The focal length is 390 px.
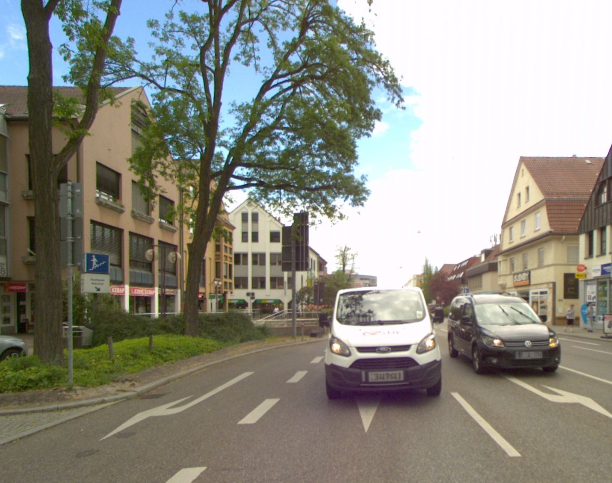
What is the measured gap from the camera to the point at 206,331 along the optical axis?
677 inches

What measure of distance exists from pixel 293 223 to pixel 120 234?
13592mm

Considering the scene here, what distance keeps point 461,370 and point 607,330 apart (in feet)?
38.5

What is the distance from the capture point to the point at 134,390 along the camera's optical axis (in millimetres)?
8340

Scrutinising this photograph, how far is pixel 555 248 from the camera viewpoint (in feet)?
89.5

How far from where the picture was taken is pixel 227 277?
40.6 m

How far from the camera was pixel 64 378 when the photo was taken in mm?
7681

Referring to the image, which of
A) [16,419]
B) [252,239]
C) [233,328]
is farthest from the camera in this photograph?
[252,239]

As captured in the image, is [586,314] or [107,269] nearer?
[107,269]

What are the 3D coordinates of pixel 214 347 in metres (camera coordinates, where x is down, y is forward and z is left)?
(3.62, 13.46, 3.00)

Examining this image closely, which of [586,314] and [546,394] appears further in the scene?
[586,314]

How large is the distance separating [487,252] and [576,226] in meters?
33.3

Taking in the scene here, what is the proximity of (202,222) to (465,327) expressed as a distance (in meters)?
10.0

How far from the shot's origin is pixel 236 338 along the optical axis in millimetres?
17127

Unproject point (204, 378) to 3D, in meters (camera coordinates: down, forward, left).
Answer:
(3.44, 9.83, 2.47)

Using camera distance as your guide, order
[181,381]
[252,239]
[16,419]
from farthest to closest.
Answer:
1. [252,239]
2. [181,381]
3. [16,419]

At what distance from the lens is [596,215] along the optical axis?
72.2ft

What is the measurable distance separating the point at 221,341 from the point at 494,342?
38.5 ft

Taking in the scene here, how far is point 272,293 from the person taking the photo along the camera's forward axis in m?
56.7

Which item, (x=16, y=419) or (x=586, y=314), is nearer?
(x=16, y=419)

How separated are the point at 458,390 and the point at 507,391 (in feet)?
2.92

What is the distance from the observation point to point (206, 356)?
1231cm

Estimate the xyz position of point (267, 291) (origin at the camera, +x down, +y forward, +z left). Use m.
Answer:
(7.33, 56.87, 5.03)
